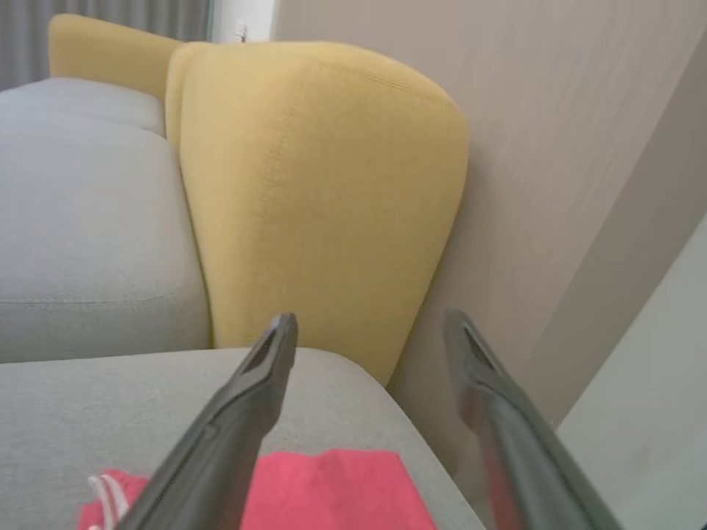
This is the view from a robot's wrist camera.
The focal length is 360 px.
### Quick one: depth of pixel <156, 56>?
2279 mm.

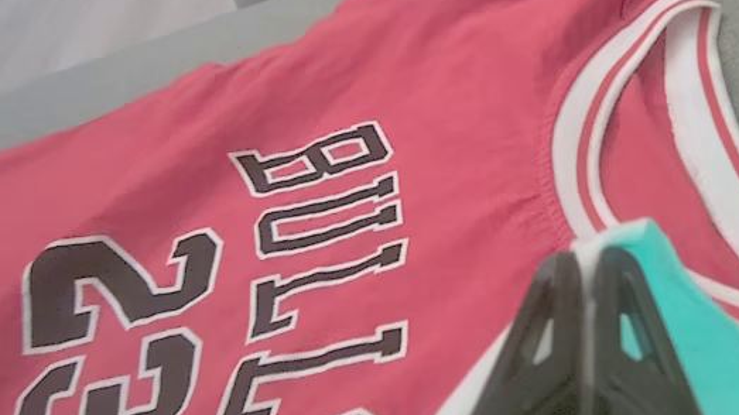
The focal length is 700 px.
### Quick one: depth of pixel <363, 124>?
299 mm.

